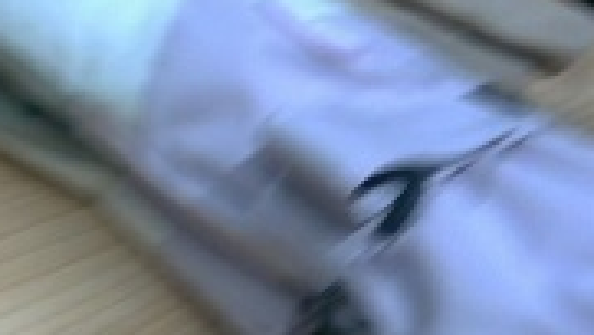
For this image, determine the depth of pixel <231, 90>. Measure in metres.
0.181m.
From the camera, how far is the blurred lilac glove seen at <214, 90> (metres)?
0.182m.
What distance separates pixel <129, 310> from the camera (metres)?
0.189m.
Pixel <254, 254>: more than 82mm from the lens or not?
Yep.
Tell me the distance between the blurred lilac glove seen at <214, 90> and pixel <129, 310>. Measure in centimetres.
6.4cm.
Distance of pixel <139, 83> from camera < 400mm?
Yep.
